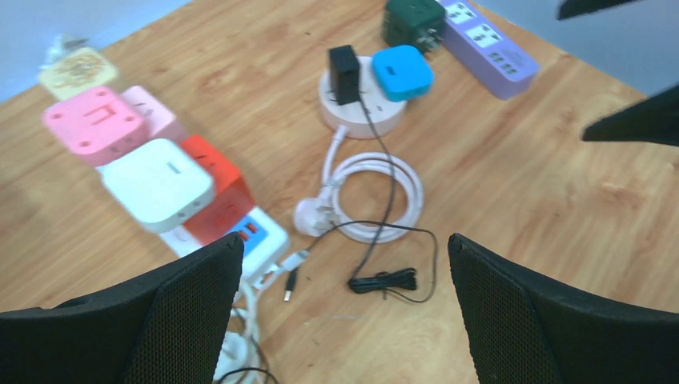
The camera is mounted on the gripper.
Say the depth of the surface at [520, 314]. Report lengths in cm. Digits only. 9
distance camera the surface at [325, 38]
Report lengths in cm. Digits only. 47
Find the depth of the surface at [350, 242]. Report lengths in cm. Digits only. 34
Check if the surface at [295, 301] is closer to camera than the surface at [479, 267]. No
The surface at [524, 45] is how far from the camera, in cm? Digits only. 46
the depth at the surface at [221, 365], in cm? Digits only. 24
